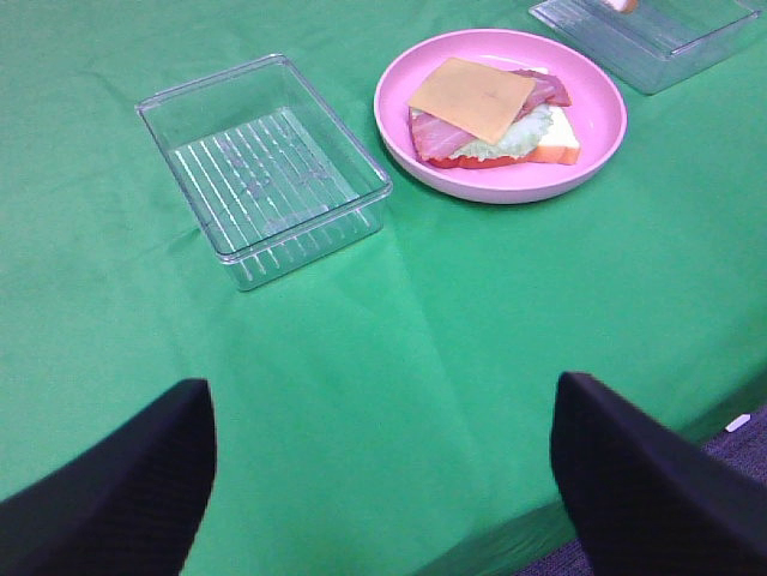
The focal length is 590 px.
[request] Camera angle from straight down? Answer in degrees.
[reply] 35
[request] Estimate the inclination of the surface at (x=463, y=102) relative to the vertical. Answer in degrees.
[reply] 89
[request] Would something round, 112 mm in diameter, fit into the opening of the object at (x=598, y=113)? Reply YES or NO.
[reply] YES
